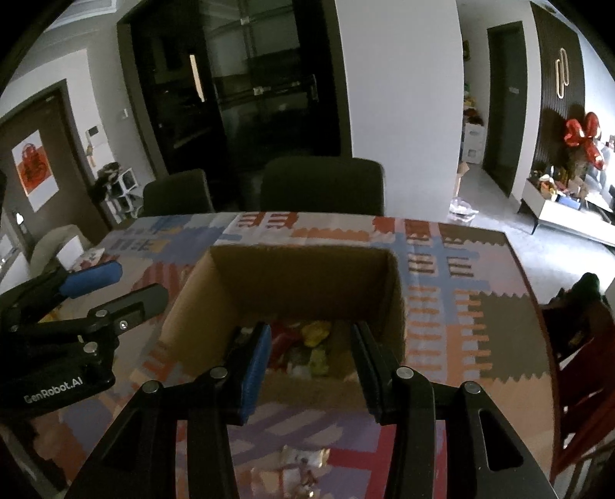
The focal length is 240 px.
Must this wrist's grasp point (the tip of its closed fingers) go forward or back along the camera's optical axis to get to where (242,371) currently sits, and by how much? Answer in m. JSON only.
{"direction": "back", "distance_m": 0.051}

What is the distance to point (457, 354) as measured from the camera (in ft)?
0.941

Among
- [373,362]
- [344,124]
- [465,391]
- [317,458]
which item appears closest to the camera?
[465,391]

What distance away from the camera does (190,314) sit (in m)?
0.253

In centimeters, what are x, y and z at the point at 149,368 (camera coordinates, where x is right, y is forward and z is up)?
(-29.3, 32.5, -19.0)

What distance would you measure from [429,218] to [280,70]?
4.152 ft

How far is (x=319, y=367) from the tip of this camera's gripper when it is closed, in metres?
0.201

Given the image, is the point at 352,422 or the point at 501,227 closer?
the point at 352,422

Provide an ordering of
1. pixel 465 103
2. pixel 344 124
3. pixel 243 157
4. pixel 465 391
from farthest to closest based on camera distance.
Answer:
pixel 465 103 → pixel 243 157 → pixel 344 124 → pixel 465 391

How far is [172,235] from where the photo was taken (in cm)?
64.4

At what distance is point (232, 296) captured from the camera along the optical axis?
1.161 feet

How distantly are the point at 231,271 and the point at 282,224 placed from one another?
0.971 ft

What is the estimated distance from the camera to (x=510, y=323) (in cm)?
29.4

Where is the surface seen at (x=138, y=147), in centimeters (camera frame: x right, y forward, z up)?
(-142.2, 138.2, 96.4)

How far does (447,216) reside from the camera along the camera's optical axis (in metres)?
1.292

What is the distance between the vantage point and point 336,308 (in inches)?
12.99

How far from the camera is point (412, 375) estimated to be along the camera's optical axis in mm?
69

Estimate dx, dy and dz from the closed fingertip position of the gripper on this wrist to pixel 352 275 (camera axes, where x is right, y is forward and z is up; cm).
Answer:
(4.8, 15.0, 2.3)

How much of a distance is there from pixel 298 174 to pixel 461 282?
0.507 meters

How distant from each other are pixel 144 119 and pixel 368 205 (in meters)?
1.858

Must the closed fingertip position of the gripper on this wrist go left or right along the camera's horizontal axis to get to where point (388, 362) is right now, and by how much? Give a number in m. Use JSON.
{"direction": "right", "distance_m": 0.028}

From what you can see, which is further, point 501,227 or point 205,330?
point 501,227

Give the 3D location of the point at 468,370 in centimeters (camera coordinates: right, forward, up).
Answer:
(22.9, 26.4, -15.5)

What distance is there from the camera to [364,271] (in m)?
0.271

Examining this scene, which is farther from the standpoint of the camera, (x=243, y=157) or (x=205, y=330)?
(x=243, y=157)

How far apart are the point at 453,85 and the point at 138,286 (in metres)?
1.500

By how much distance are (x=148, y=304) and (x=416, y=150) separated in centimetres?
132.5
